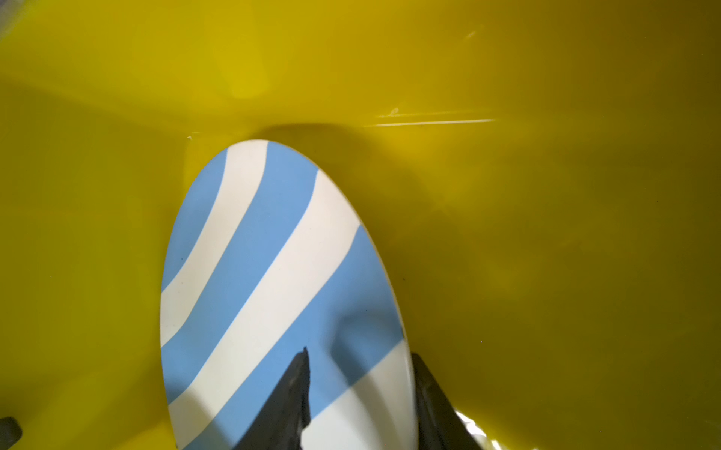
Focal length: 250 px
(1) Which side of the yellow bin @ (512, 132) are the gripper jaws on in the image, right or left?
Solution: left
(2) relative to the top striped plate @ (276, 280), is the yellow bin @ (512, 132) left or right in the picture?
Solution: right
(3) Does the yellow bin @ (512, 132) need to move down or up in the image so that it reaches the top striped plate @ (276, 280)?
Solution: down
